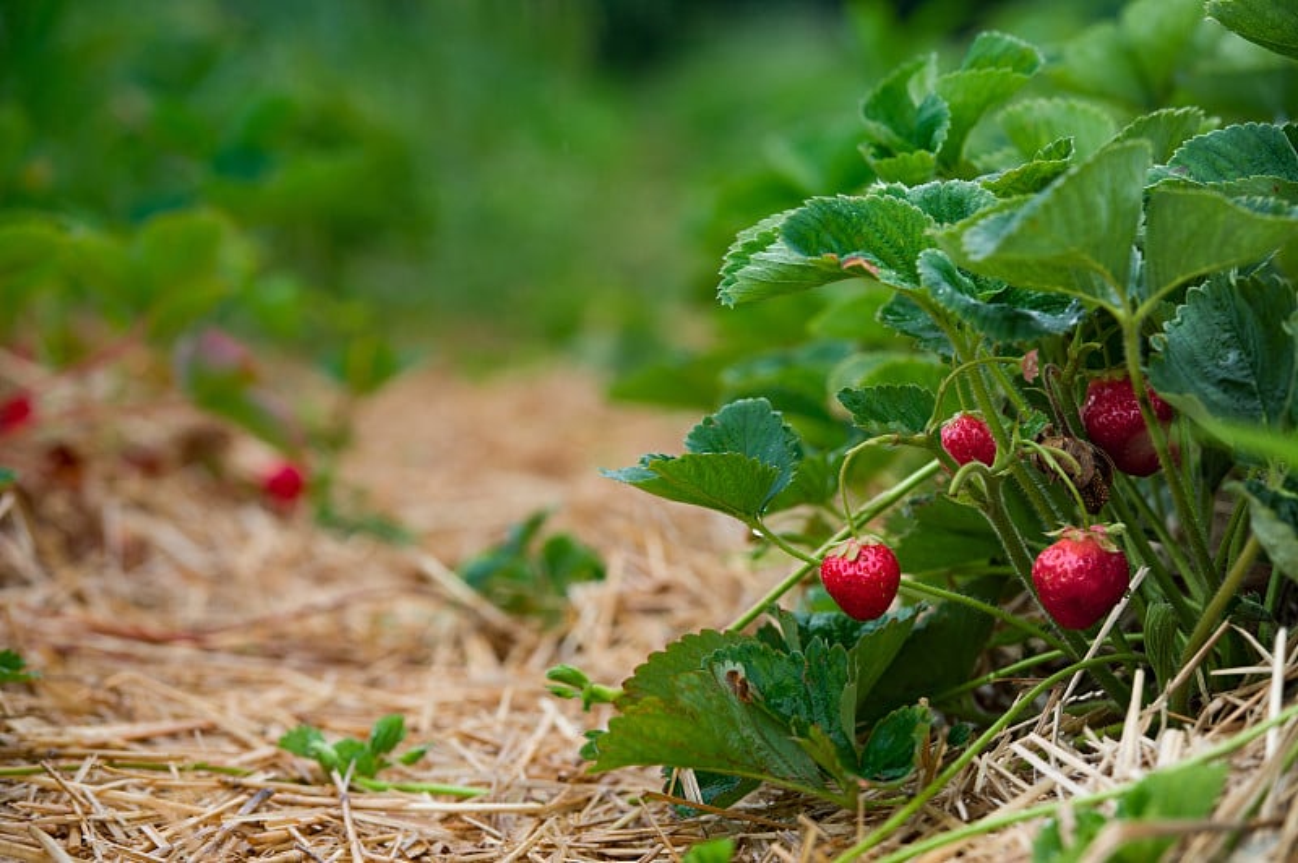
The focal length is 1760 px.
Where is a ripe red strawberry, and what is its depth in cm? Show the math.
Pixel: (1081, 576)
Endpoints: (1060, 625), (1102, 526)
Apparent size = sqrt((1102 - 1060)**2 + (625 - 526)**2) = 108 px
Real size ~ 3.4 cm
Distance = focal length * real size / apparent size = 1760 * 3.4 / 108 = 55.4 cm
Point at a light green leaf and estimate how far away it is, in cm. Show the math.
Pixel: (1061, 229)
Endpoints: (966, 268), (1141, 197)
Apparent size = sqrt((1141 - 966)**2 + (268 - 197)**2) = 189 px
Real size ~ 5.5 cm
Distance = focal length * real size / apparent size = 1760 * 5.5 / 189 = 51.2 cm
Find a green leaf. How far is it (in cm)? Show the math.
Pixel: (701, 719)
Endpoints: (618, 699), (818, 768)
Apparent size = sqrt((818 - 618)**2 + (768 - 699)**2) = 212 px
Real size ~ 7.1 cm
Distance = focal length * real size / apparent size = 1760 * 7.1 / 212 = 58.9 cm
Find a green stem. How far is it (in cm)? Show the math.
Pixel: (1165, 451)
Endpoints: (1123, 322), (1207, 578)
Apparent size = sqrt((1207 - 1123)**2 + (578 - 322)**2) = 269 px
Real size ~ 8.7 cm
Distance = focal length * real size / apparent size = 1760 * 8.7 / 269 = 56.9 cm
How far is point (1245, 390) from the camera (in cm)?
55.6
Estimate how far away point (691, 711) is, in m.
0.59
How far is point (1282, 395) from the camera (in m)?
0.55
